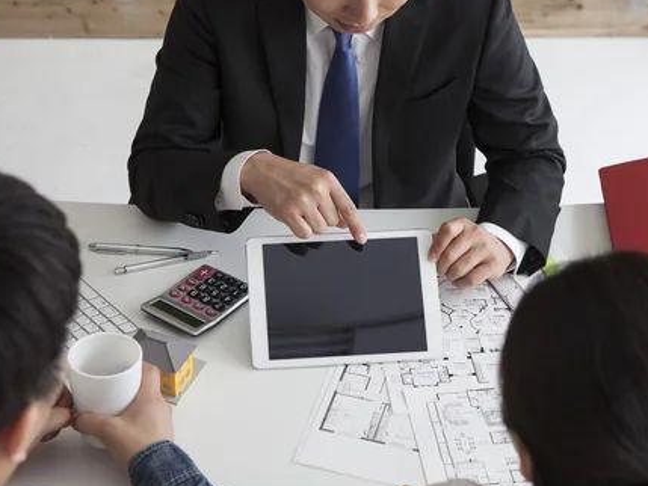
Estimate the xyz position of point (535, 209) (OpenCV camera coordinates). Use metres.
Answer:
(0.32, -0.05, 1.46)

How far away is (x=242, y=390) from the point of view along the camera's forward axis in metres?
1.21

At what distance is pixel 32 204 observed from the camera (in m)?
0.80

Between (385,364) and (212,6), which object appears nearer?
(385,364)

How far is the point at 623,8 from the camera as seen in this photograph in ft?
10.6

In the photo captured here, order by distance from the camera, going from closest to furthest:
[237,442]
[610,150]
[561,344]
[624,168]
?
[561,344] < [237,442] < [624,168] < [610,150]

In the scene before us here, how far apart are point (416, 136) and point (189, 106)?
0.38 metres

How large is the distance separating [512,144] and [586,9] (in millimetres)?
1822

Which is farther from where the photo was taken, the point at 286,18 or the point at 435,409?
the point at 286,18

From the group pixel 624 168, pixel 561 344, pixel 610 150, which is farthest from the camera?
pixel 610 150

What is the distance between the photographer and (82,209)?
1.47 meters

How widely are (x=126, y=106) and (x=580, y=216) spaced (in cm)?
178

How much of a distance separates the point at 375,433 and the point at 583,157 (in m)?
1.92

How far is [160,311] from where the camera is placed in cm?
130

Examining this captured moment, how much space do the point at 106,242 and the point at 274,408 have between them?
40 centimetres

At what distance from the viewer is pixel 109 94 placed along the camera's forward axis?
2985 millimetres

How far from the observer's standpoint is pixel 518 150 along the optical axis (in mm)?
1592

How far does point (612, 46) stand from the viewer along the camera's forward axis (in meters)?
3.26

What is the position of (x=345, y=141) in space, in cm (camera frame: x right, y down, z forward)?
(4, -17, 162)

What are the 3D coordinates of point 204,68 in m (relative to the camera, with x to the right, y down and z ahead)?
(-0.19, -0.28, 1.56)

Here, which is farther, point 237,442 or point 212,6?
point 212,6

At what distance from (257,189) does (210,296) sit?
0.58 feet

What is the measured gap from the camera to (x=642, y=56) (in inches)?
127
